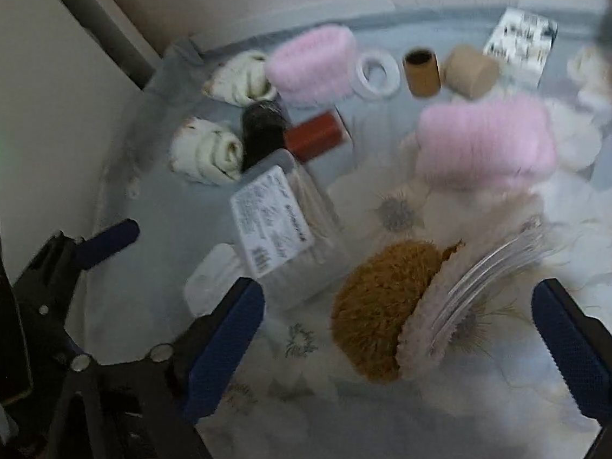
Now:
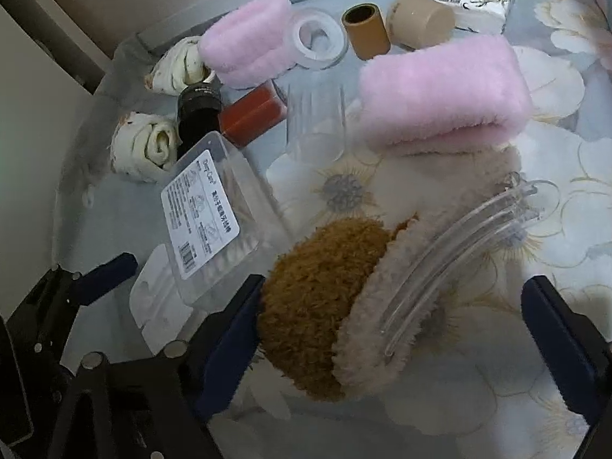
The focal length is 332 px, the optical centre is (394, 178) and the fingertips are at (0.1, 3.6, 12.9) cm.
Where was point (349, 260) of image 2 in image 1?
[413, 274]
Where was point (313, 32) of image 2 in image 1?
[370, 63]
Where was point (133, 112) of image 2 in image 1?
[194, 117]
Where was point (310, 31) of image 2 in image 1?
[368, 62]
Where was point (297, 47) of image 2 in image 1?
[360, 79]
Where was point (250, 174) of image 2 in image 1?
[314, 190]
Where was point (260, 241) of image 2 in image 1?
[328, 251]
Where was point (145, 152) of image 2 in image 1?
[212, 159]
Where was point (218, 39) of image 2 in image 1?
[287, 63]
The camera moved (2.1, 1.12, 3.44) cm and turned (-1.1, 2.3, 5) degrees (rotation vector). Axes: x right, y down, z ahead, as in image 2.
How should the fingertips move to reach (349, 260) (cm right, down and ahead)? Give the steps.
Same point in image 1: (413, 274)
Lens distortion: small
Without the rotation = (413, 274) rotated by (1.1, -2.3, -5) degrees = (408, 266)
Parallax in x = 408 - 349 = 59 px
Pixels from centre = 408 - 394 = 14 px
Depth = (focal length · move right - pixels from centre · move ahead) / parallax = (332 · 2.1 - 14 · 3.44) / 59 = (697.2 - 48.16) / 59 = 649.04 / 59 = 11.0 cm
Right of the camera = (x - centre x) · depth / focal length = (349 - 394) · 11.0 / 332 = -1.5 cm
Down from the camera = (y - centre y) · depth / focal length = (260 - 178) · 11.0 / 332 = 2.7 cm
From the fingertips = (right, down, depth) - fingertips = (-1.5, 2.7, 11.0) - (0.1, 3.6, 12.9) = (-1.6, -0.9, -1.9) cm
Would closing now pinch that exact spot? maybe
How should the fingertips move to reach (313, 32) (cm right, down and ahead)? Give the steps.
Same point in image 1: (370, 63)
Lens distortion: too large to triangulate
Estimated depth ≈ 19.8 cm
Right of the camera ≈ -5.4 cm
Down from the camera ≈ -9.6 cm
From the fingertips = (right, down, depth) - fingertips = (-5.4, -9.6, 19.8) - (0.1, 3.6, 12.9) = (-5.5, -13.2, 6.9) cm
Would closing now pinch that exact spot? no
